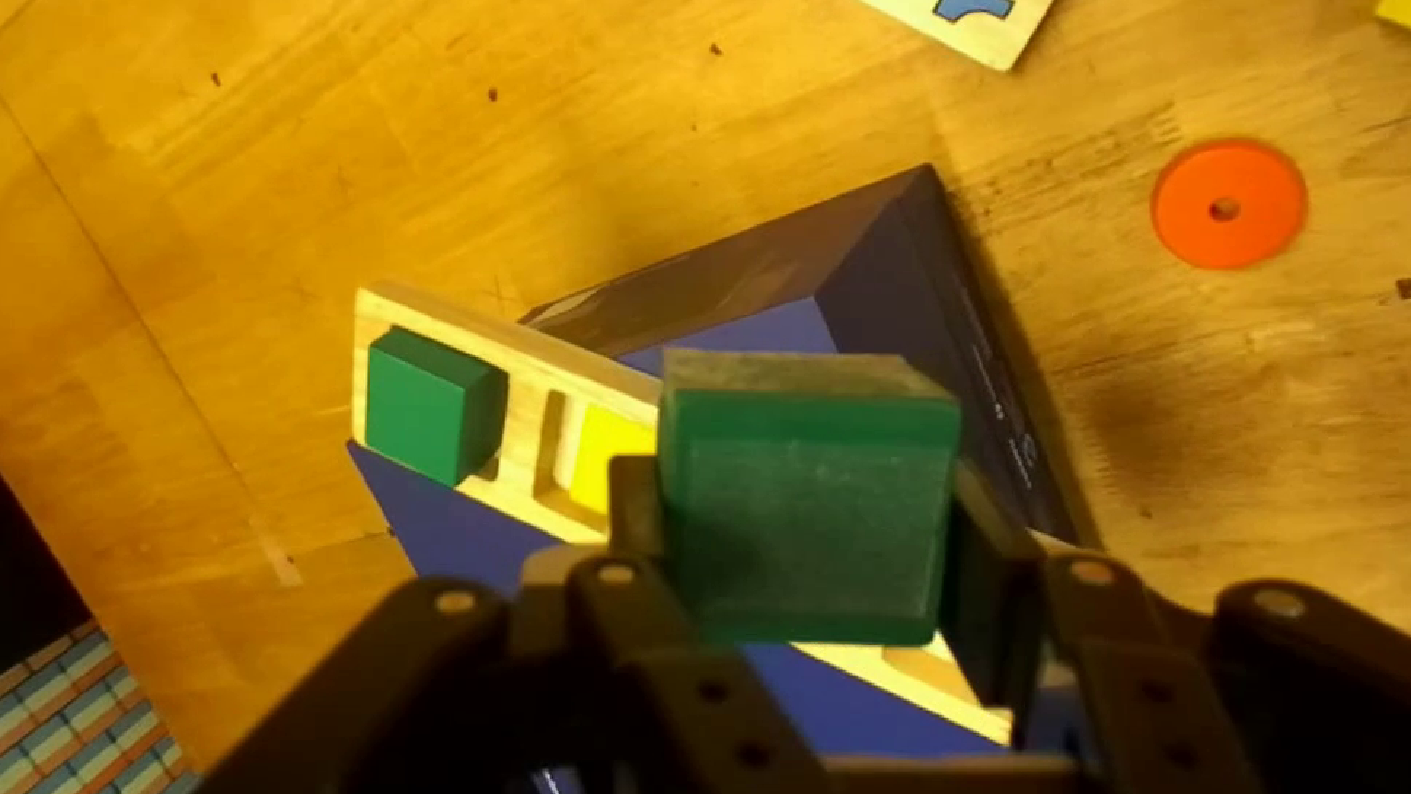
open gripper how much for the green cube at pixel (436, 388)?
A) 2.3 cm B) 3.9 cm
B
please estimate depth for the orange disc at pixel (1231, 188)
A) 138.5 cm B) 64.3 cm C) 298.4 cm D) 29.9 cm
D
